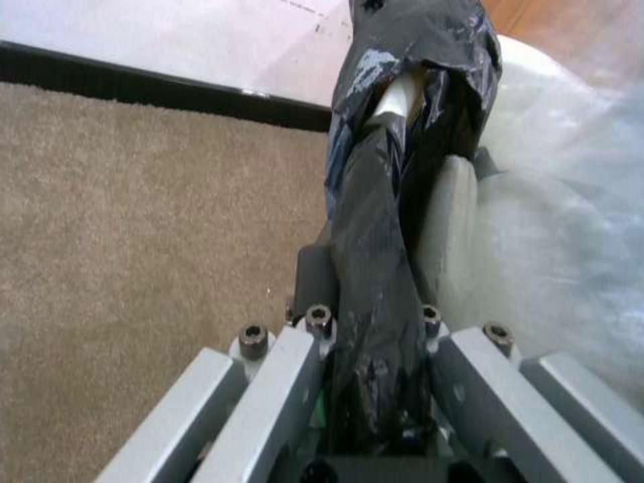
Depth reading at the point at [357, 155]? (in cm) Number only. Answer: 11.6
Quick sanity check: the point at [352, 166] more than 6 centimeters out from the camera? Answer: Yes
Which is at a greater distance from the camera, the point at [435, 125] or the point at [186, 279]? Answer: point at [186, 279]
What's the distance from my viewpoint to the point at [113, 177]? (in cm) Number only. Answer: 49.4
What depth does the camera see the point at [39, 404] at? (in cm) Number only. Answer: 35.7
